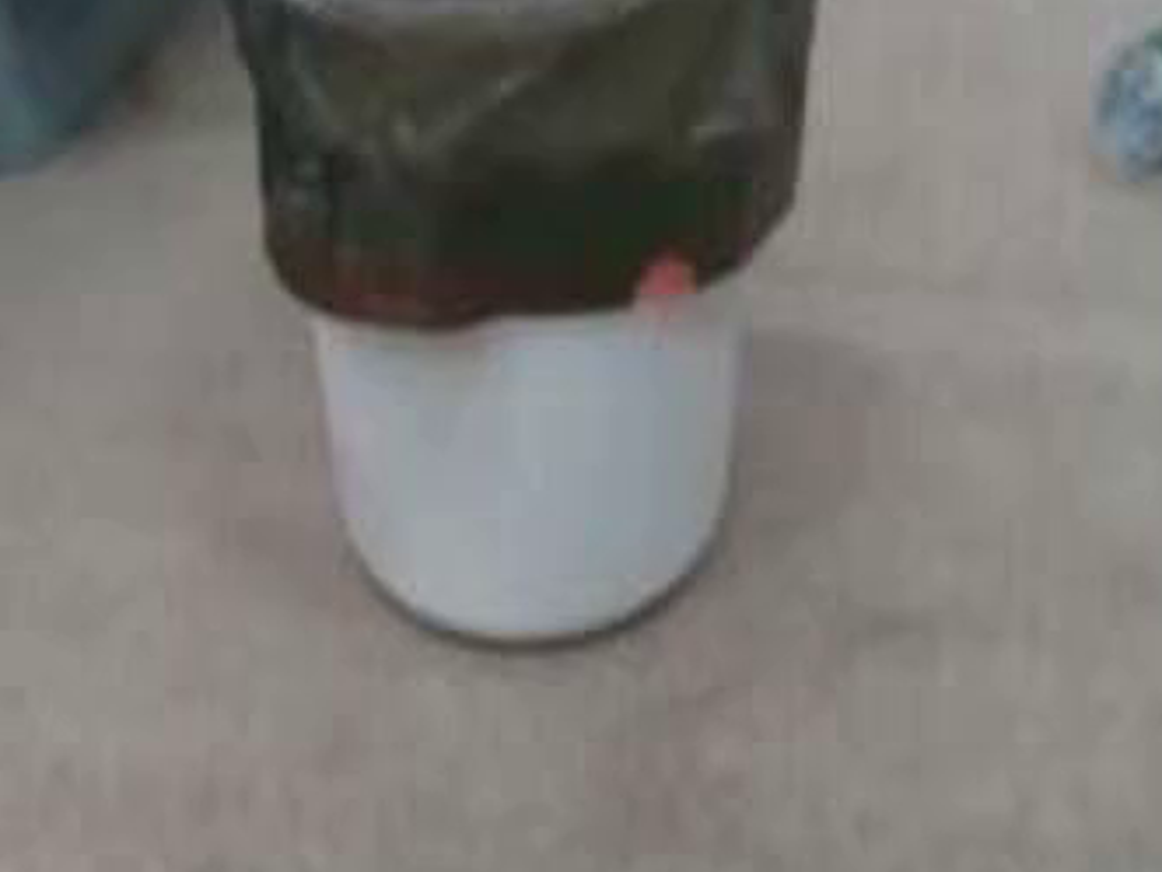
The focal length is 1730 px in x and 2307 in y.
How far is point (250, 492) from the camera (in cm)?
90.0
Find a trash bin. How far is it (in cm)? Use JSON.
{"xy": [421, 50], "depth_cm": 65.9}
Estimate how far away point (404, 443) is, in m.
0.776
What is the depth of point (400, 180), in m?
0.684
